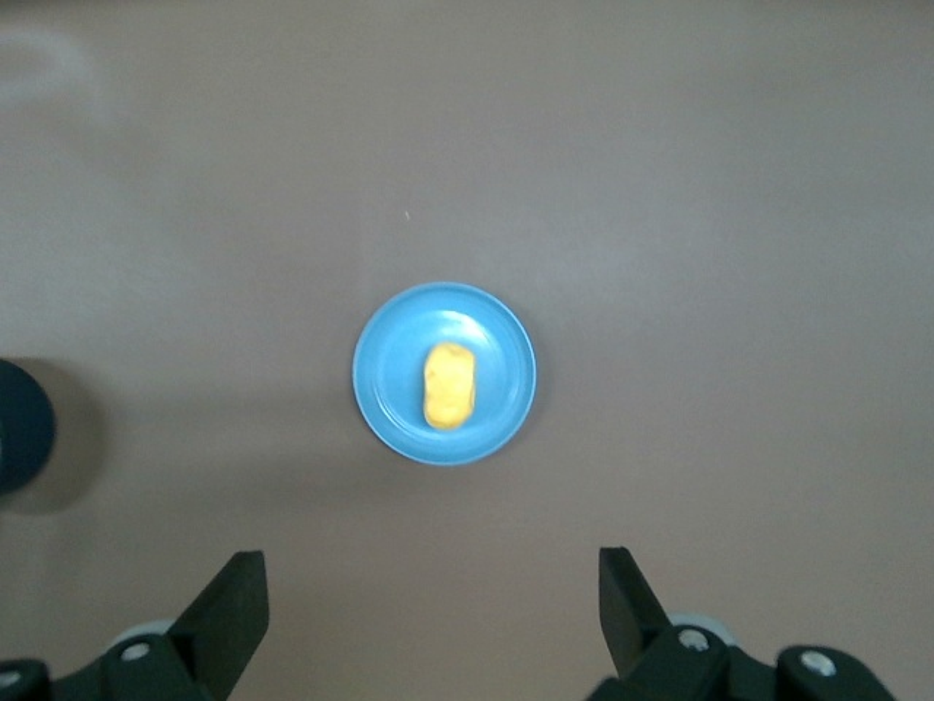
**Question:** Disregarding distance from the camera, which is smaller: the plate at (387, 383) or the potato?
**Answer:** potato

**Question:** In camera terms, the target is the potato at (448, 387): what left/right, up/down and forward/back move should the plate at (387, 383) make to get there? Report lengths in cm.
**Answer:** right 6.9, down 0.2 and back 4.3

